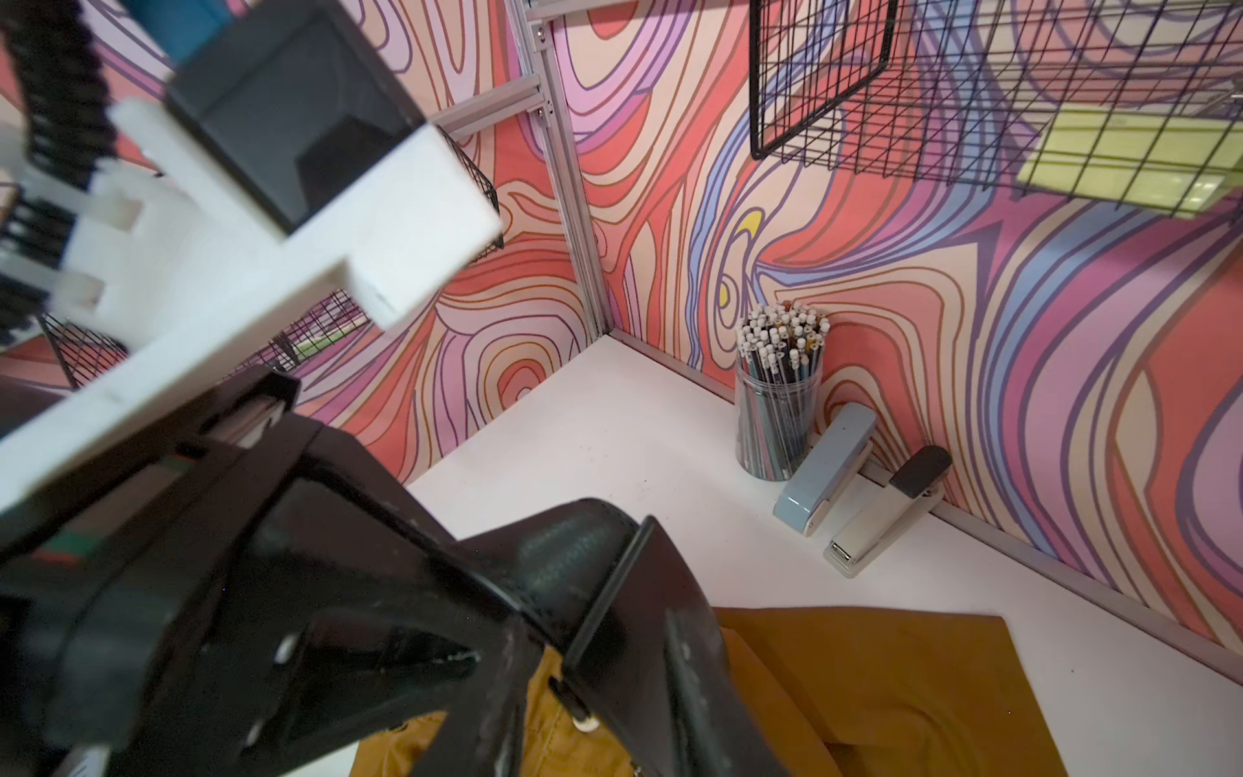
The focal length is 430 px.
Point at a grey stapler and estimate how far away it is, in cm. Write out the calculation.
Location: (913, 492)
Endpoints: (836, 567), (949, 454)
Span in the image = √((949 - 836)² + (567 - 454)²) = 160 px
Real span ≈ 15.6 cm
Depth = focal length · real span / span in the image = 430 · 15.6 / 160 = 41.9 cm
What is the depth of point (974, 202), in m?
0.341
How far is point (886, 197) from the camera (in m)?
0.382
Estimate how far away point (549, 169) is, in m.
0.659
